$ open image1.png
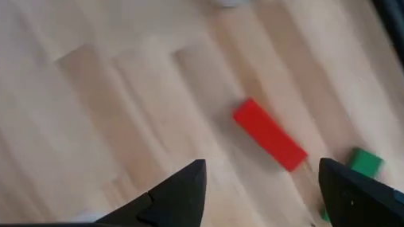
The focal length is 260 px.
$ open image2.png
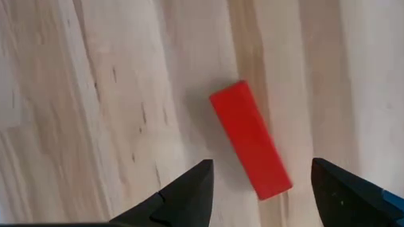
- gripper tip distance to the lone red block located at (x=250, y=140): 2 inches.
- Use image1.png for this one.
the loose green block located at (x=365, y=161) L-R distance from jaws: Right by 4 inches.
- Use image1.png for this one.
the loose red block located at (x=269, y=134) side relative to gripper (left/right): Right.
